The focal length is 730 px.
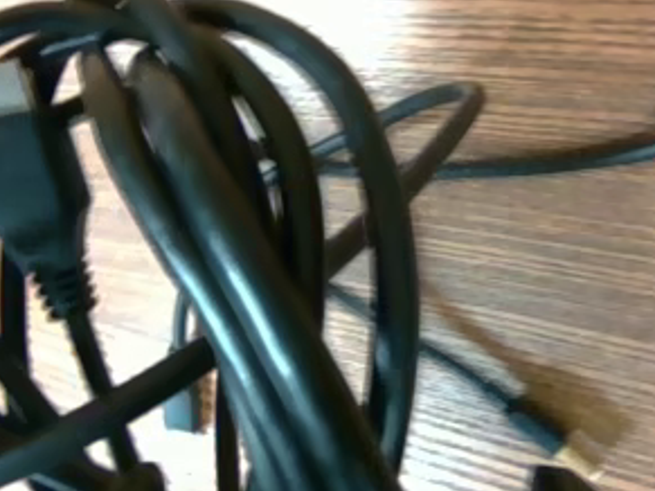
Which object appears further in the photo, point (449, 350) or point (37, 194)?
point (449, 350)

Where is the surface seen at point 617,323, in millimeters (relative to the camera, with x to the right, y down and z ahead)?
(86, 23, 212)

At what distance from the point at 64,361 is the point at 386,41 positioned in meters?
0.223

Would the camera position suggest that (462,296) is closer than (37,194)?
No

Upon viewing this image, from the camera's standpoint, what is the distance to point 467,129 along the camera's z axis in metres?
0.218

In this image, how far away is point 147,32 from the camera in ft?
0.375

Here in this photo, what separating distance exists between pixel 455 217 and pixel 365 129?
115 millimetres

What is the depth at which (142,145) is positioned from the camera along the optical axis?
0.097m

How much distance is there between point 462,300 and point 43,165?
0.144m

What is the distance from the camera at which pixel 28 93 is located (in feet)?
0.427

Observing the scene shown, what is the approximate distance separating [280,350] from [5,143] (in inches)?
2.94

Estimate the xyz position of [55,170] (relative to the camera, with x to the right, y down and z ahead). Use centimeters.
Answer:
(-4.9, -1.4, 13.3)

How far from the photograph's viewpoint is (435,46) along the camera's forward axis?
221 millimetres

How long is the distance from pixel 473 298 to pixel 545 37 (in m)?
0.083

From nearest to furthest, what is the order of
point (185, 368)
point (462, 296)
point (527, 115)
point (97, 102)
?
1. point (97, 102)
2. point (185, 368)
3. point (527, 115)
4. point (462, 296)

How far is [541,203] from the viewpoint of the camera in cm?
21.5

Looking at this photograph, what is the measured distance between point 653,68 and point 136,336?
231 mm

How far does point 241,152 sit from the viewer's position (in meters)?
0.101

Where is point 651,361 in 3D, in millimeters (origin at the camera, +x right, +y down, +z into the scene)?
(95, 34, 209)

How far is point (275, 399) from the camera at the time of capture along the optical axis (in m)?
0.085

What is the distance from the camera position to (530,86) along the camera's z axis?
0.685 feet

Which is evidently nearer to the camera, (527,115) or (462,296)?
(527,115)

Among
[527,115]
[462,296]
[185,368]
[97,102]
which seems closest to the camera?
[97,102]
